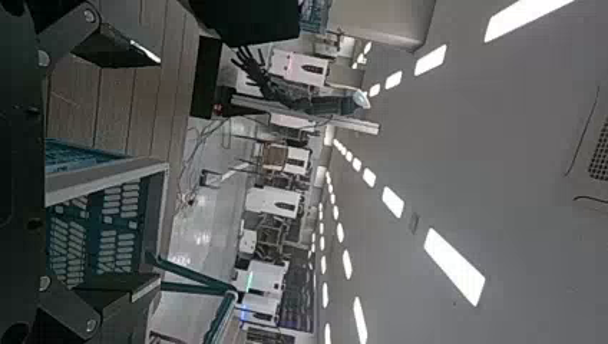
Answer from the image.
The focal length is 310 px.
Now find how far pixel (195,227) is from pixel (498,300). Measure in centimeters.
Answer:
286.7
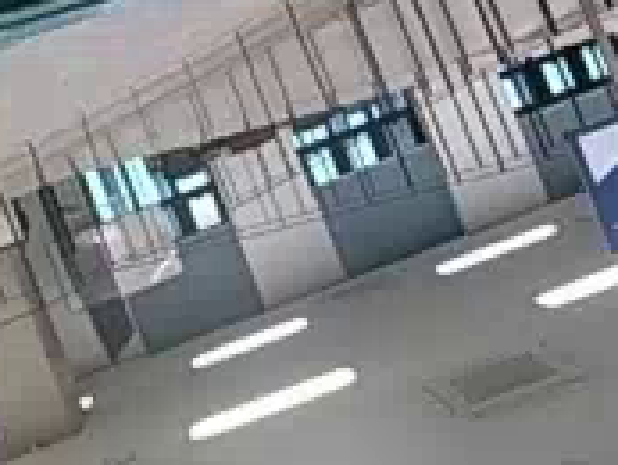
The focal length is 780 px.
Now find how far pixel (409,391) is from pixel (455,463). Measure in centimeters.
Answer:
109.1
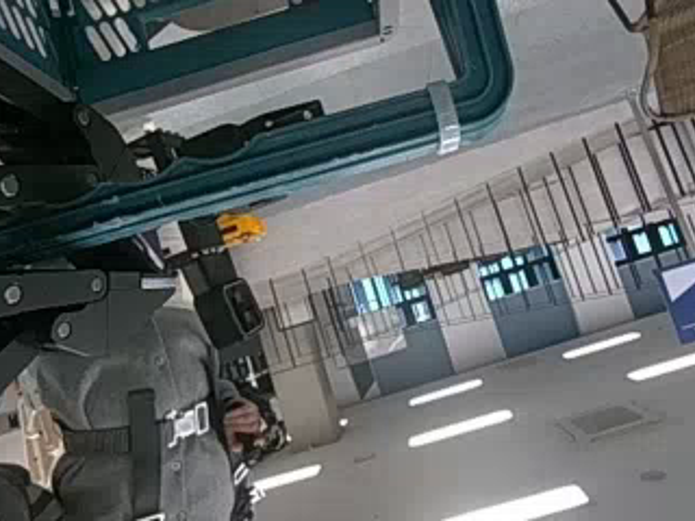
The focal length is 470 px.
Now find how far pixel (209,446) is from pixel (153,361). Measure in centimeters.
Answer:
23.1
